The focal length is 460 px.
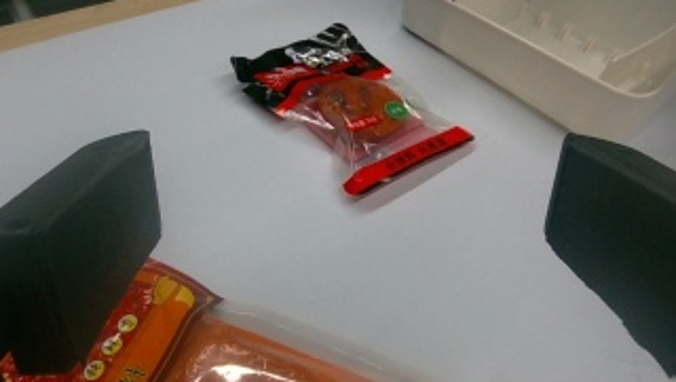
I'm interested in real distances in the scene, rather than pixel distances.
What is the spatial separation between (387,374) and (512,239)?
0.116 metres

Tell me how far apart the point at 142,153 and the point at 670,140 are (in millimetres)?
405

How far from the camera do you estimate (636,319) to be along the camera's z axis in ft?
0.254

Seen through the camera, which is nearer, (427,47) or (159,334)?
(159,334)

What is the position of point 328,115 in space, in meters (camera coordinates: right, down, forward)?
(-0.006, -0.051, 0.305)

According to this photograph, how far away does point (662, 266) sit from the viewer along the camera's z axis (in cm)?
7.2

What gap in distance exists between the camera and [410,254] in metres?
0.262

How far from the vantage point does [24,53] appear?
34.4 centimetres

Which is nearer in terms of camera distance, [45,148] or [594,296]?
[594,296]

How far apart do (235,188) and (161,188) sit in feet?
0.143

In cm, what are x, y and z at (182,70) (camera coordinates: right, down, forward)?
(-12.1, -9.4, 35.2)

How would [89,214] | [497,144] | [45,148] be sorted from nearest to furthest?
[89,214], [45,148], [497,144]

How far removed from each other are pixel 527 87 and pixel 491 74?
0.033 metres

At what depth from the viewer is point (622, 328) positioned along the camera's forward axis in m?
0.246

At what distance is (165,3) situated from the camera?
44.2 centimetres

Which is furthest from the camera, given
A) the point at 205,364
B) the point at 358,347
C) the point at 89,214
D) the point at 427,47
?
the point at 427,47

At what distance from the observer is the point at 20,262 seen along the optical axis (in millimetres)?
60

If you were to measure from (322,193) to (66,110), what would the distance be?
18.7 centimetres

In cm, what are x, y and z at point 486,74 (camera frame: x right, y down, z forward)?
(12.3, -9.6, 37.7)

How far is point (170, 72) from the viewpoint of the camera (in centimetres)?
34.7

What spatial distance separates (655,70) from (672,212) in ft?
1.161

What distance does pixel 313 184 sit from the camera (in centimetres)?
28.9
